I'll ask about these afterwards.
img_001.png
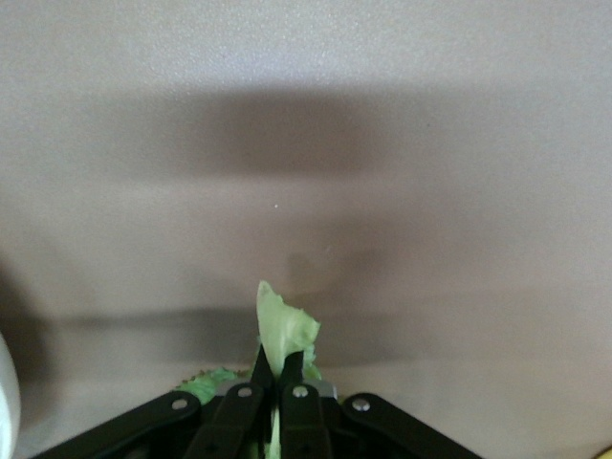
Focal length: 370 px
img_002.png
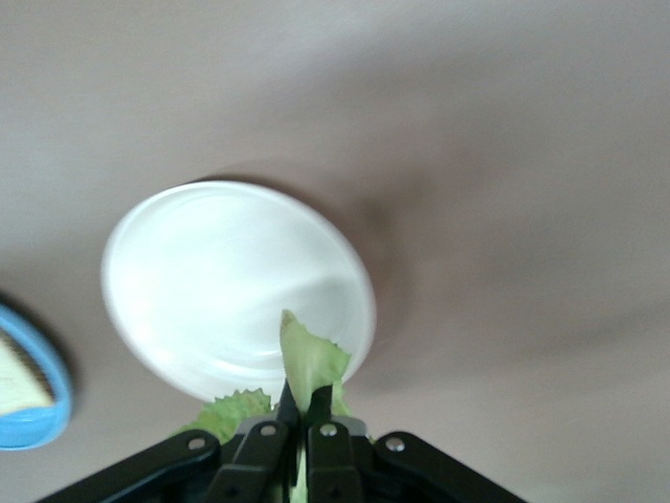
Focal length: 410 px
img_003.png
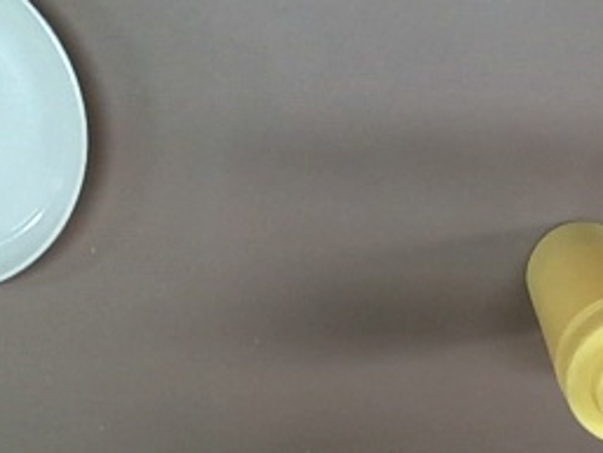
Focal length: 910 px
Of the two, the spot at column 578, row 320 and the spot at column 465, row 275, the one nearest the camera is the spot at column 578, row 320.
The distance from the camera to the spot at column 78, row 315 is 0.578m.
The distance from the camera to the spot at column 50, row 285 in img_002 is 0.340m.
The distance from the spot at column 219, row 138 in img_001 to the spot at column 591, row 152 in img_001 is 0.143m.
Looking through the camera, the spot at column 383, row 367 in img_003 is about 0.559m away.
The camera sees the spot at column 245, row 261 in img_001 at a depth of 0.157m.
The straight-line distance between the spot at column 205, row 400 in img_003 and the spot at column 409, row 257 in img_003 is 0.160m.
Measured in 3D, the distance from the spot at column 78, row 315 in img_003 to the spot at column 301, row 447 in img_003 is 0.161m.
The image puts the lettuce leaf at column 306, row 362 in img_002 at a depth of 0.138m.
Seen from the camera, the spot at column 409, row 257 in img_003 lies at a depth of 0.539m.
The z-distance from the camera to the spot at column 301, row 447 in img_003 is 0.580m.
